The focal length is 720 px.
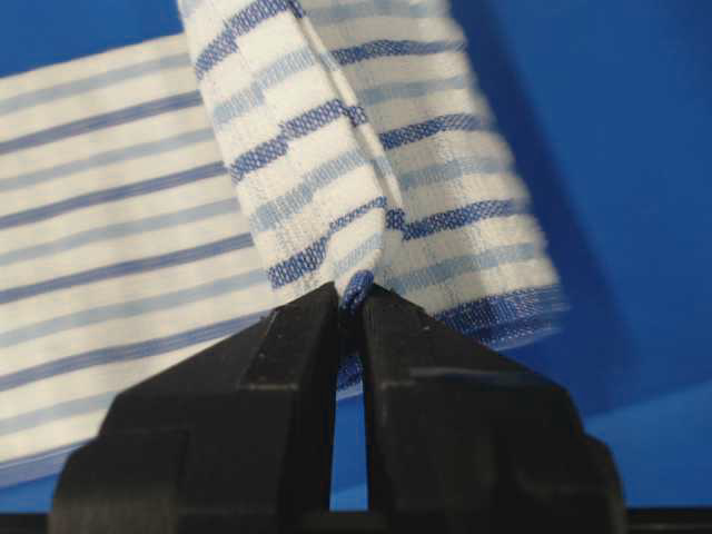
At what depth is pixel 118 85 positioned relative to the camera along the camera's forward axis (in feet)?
0.79

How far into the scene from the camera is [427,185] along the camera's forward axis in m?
0.21

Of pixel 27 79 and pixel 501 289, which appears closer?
pixel 501 289

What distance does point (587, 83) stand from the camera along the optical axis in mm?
247

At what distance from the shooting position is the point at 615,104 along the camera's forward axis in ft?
0.80

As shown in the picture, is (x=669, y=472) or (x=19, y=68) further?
(x=19, y=68)

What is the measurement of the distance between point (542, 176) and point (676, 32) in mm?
74

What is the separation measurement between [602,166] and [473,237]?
6.1 centimetres

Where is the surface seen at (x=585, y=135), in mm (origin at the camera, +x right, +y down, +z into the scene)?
(78, -47, 241)

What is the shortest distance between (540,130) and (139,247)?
13.6cm

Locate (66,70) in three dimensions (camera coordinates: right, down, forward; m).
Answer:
(-0.096, -0.069, 0.242)

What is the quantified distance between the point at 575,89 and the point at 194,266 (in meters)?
0.14

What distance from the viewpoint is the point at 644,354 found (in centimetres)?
21.7

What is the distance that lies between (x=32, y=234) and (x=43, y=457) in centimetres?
7.0

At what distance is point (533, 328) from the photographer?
21.4 cm

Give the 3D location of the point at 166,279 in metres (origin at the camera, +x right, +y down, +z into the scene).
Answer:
(-0.056, 0.001, 0.217)

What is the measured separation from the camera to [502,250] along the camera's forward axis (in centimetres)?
20.7

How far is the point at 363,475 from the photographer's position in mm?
211

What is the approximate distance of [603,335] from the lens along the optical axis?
219mm

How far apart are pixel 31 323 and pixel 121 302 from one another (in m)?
0.03

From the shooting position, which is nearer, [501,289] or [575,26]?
[501,289]
